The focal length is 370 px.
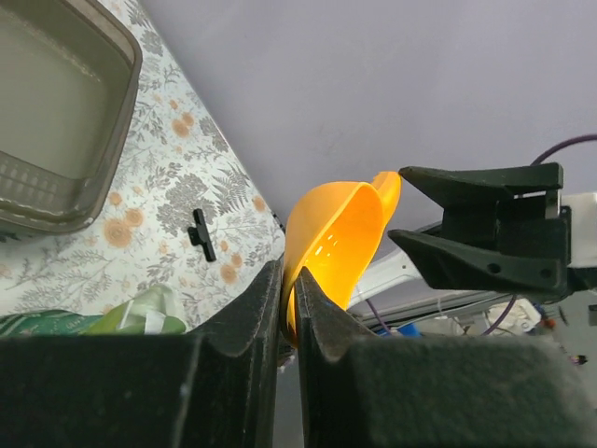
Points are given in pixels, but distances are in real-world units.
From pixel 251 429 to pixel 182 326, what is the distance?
0.199 metres

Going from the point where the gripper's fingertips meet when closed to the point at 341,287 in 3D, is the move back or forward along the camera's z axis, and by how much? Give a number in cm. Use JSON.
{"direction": "forward", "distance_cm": 5.6}

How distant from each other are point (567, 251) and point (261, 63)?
67.6 centimetres

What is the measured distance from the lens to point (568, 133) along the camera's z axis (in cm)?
62.9

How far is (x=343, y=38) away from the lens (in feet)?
2.284

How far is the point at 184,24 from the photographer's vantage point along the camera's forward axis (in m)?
0.792

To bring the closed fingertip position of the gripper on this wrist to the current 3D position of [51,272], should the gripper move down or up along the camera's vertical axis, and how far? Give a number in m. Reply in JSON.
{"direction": "down", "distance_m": 0.037}

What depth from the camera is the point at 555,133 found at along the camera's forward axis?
0.636 m

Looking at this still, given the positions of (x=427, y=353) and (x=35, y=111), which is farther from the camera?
(x=35, y=111)

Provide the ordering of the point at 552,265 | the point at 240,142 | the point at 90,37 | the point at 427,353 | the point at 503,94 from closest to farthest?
the point at 427,353, the point at 552,265, the point at 90,37, the point at 503,94, the point at 240,142

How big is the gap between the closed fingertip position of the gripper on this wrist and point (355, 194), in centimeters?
6.8

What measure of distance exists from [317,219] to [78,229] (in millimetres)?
372

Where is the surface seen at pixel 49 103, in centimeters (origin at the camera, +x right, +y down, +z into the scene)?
(-34.5, -17.8, 51.7)

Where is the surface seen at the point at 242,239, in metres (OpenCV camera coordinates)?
(-0.101, 0.025, 0.756)

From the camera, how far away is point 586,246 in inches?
10.74

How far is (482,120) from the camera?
2.199 feet

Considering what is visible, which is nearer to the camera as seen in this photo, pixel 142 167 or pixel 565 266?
pixel 565 266

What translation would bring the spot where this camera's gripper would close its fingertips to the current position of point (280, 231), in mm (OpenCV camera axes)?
(-25, -7, 729)

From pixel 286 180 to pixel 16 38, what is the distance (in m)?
0.549

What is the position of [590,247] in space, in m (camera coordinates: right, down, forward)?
(0.225, 0.015, 0.271)

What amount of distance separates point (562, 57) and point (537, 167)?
0.437 meters

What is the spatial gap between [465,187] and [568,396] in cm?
30.8

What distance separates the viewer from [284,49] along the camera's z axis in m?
0.743

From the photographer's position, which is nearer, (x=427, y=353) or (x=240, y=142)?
(x=427, y=353)

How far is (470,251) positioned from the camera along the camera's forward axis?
0.279 metres

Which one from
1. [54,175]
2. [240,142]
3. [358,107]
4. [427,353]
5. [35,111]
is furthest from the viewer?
[240,142]

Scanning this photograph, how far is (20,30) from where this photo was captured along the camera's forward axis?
0.520 meters
